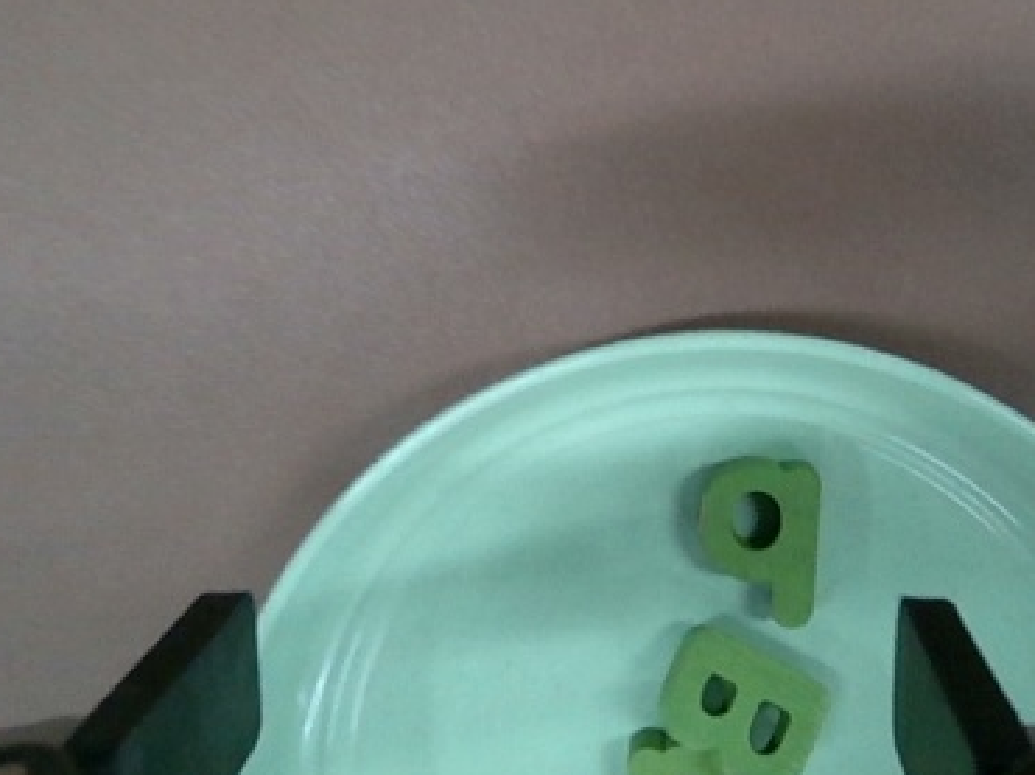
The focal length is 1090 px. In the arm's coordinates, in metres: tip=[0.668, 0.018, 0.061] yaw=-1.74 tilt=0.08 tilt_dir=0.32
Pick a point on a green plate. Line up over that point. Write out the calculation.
Green plate: pixel (476, 625)
Spot straight below the gripper: (606, 538)
Gap right in the image ~ -0.028 m
Gap up in the image ~ -0.019 m
Image right, in the arm's axes = (cos(yaw), sin(yaw)) = (cos(-1.74), sin(-1.74)) = (-0.168, -0.986)
Image up, in the arm's axes = (-sin(yaw), cos(yaw)) = (0.986, -0.168)
Move = gap right * image right + gap up * image up = -0.028 * (-0.168, -0.986) + (-0.019) * (0.986, -0.168) = (-0.014, 0.031) m
New position = tip + move = (0.668, 0.018) + (-0.014, 0.031) = (0.654, 0.049) m
Distance to move = sqrt((-0.014)**2 + 0.031**2) = 0.034 m
Already lined up (within 0.02 m)? 0.034 >= 0.02, so no
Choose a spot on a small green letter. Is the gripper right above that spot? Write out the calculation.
Small green letter: pixel (767, 549)
Spot straight below the gripper: (606, 538)
Gap right in the image ~ 0.033 m
Gap up in the image ~ -0.002 m
Image right, in the arm's axes = (cos(yaw), sin(yaw)) = (cos(-1.74), sin(-1.74)) = (-0.168, -0.986)
Image up, in the arm's axes = (-sin(yaw), cos(yaw)) = (0.986, -0.168)
Move = gap right * image right + gap up * image up = 0.033 * (-0.168, -0.986) + (-0.002) * (0.986, -0.168) = (-0.008, -0.032) m
New position = tip + move = (0.668, 0.018) + (-0.008, -0.032) = (0.660, -0.014) m
Distance to move = sqrt((-0.008)**2 + (-0.032)**2) = 0.033 m
Lined up (within 0.02 m)? 0.033 >= 0.02, so no
